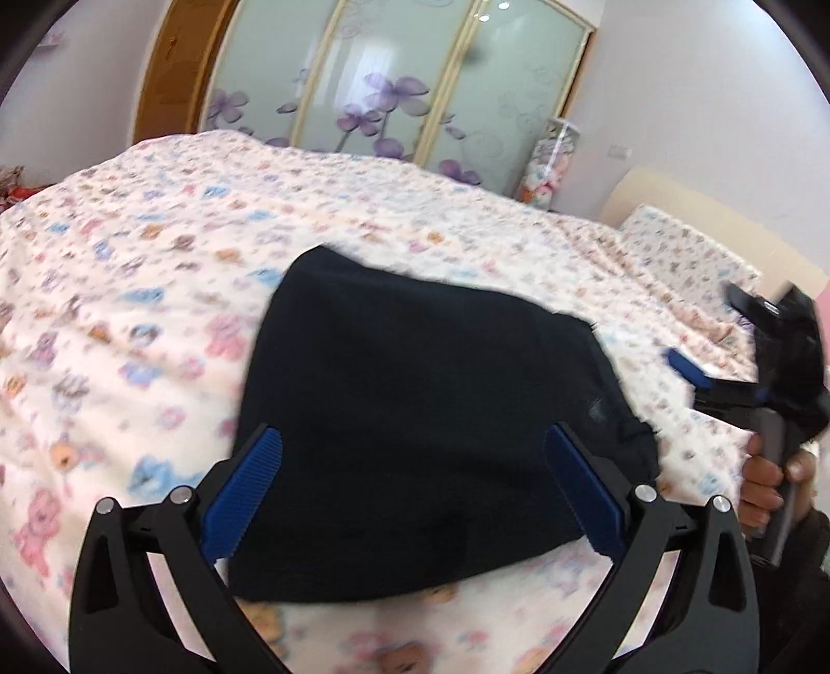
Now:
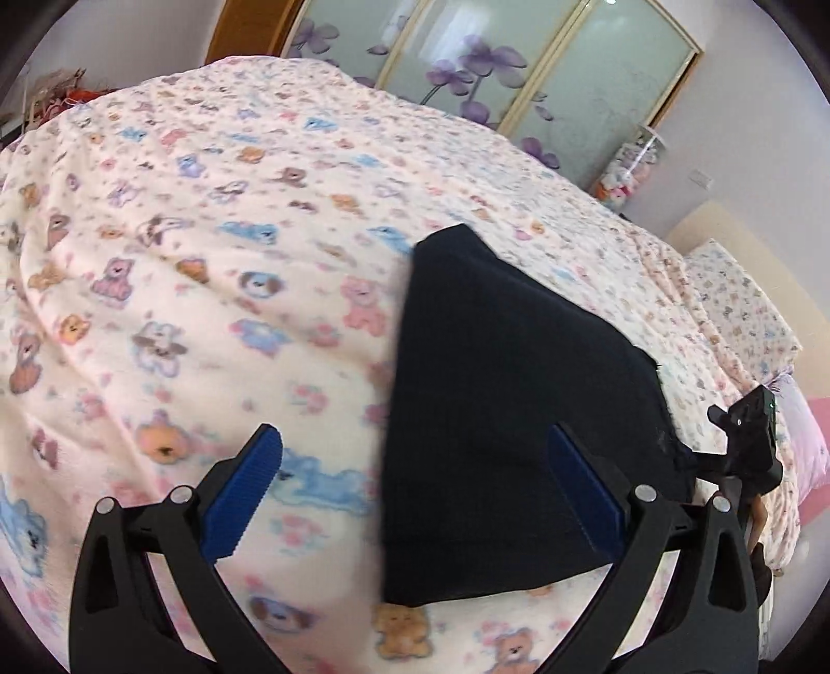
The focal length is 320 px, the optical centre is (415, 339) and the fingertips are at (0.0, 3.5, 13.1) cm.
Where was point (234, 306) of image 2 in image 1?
[124, 355]
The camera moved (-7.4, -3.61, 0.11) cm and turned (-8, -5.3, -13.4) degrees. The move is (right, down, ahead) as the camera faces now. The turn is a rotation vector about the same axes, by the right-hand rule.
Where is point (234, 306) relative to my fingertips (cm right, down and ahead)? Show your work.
Match in image 1: (124, 355)
Lens distortion: too large to triangulate
Depth: about 16.1 cm
Right of the camera: about -10.4 cm
Down from the camera: about -1.9 cm
From the fingertips = (right, down, depth) - fingertips = (-10.4, -1.9, 16.1) - (0.0, 3.5, 13.1) = (-10.4, -5.4, 3.0) cm
Would the fingertips close on that exact spot? no
